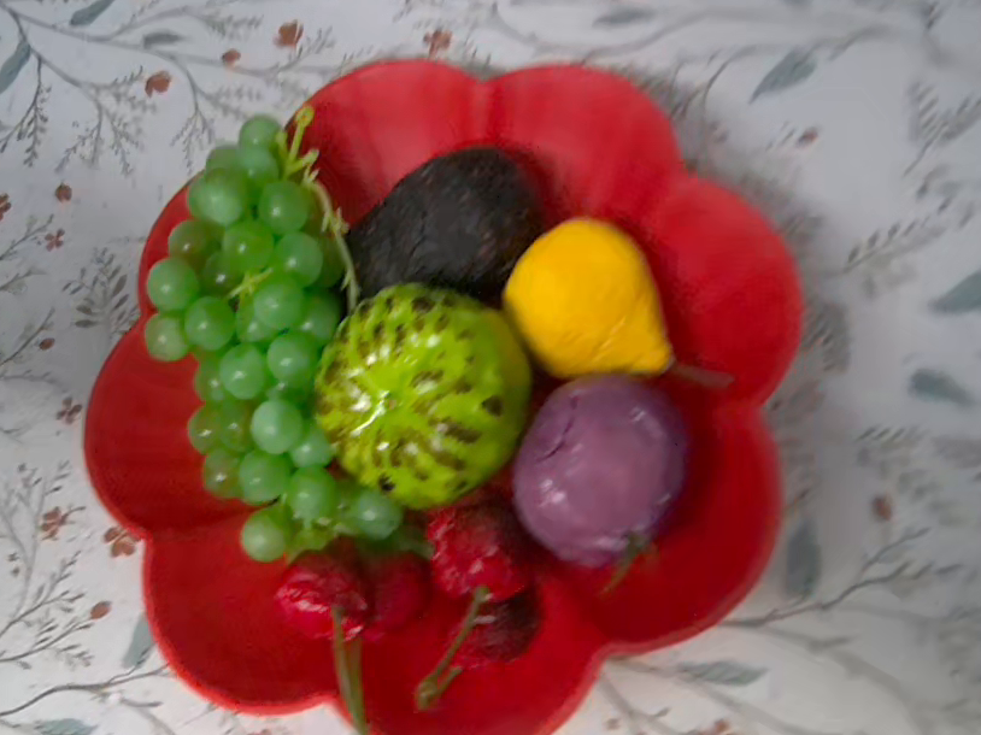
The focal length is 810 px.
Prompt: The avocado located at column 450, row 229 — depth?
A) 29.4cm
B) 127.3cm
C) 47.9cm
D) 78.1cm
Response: A

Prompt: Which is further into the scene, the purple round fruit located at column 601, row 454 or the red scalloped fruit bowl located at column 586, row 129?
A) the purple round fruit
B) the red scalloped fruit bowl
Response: B

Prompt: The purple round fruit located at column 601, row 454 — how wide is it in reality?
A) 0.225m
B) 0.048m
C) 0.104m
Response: B

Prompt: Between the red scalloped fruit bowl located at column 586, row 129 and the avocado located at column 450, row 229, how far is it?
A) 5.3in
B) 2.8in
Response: B

